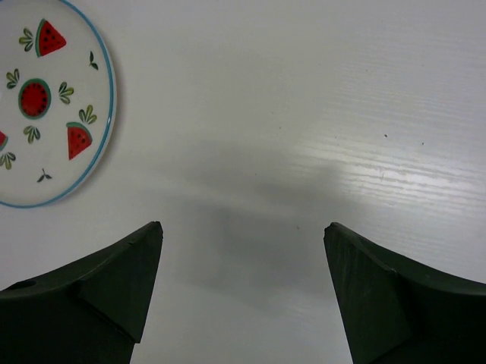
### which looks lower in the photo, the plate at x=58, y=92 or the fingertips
The fingertips

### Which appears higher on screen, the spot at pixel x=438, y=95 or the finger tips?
The spot at pixel x=438, y=95

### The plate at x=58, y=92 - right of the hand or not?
No

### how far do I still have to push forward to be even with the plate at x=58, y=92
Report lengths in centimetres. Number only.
17.7

